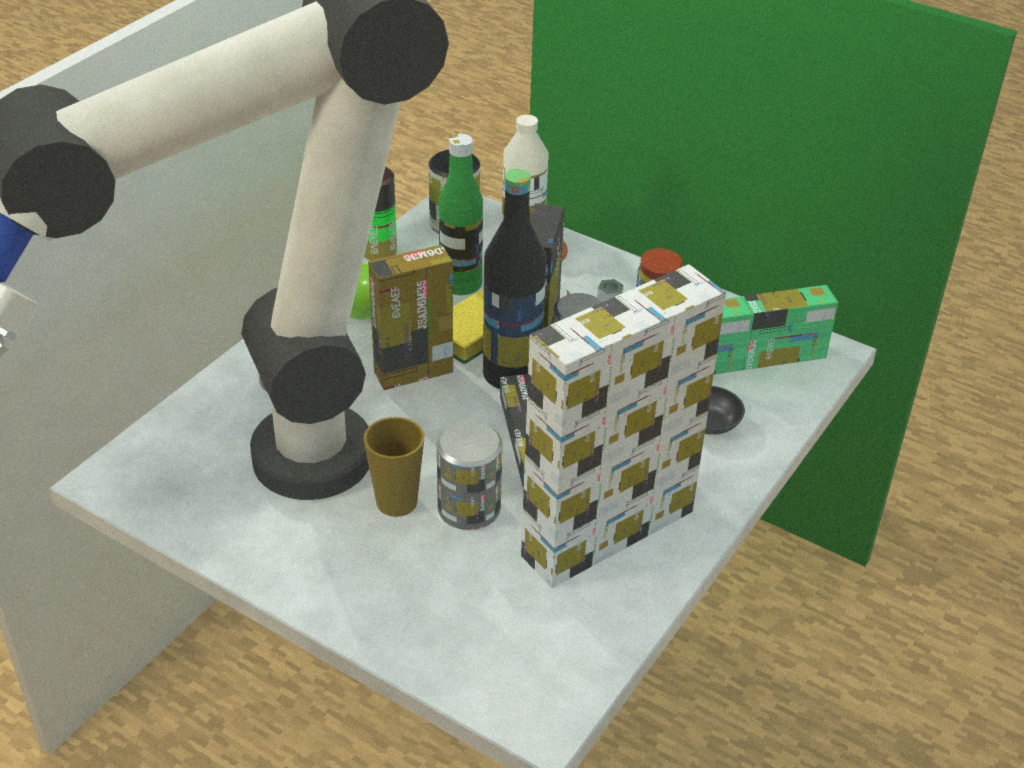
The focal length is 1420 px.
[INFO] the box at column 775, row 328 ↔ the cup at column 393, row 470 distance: 0.55 m
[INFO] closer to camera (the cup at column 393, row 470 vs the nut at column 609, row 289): the cup
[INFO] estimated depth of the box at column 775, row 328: 1.83 m
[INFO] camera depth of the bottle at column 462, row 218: 1.89 m
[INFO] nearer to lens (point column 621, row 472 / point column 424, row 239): point column 621, row 472
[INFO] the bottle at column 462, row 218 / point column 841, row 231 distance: 0.62 m
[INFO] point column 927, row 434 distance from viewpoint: 2.77 m
